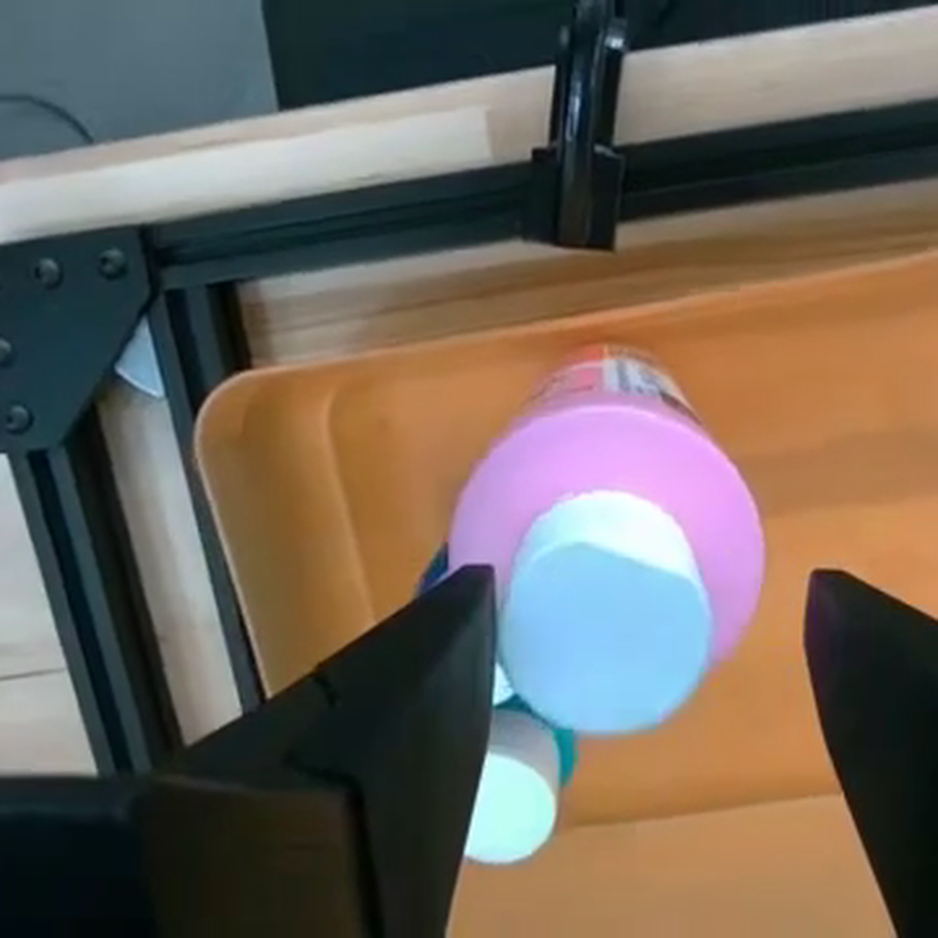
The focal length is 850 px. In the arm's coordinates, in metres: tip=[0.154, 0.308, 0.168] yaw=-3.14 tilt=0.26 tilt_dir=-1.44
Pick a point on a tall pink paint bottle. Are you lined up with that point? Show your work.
Tall pink paint bottle: pixel (605, 504)
Spot straight below the gripper: (657, 622)
Error right in the picture ≈ -0.007 m
Error up in the picture ≈ 0.015 m
Picture right, in the arm's axes = (cos(yaw), sin(yaw)) = (cos(-3.14), sin(-3.14)) = (-1.000, -0.002)
Picture up, in the arm's axes = (-sin(yaw), cos(yaw)) = (0.002, -1.000)
Move = error right · picture right + error up · picture up = -0.007 · (-1.000, -0.002) + 0.015 · (0.002, -1.000) = (0.007, -0.015) m
Target = tip + move = (0.154, 0.308) + (0.007, -0.015) = (0.161, 0.293) m
Length of the move = √(0.007² + (-0.015)²) = 0.017 m
Lined up (within 0.02 m)? 0.017 < 0.02, so yes
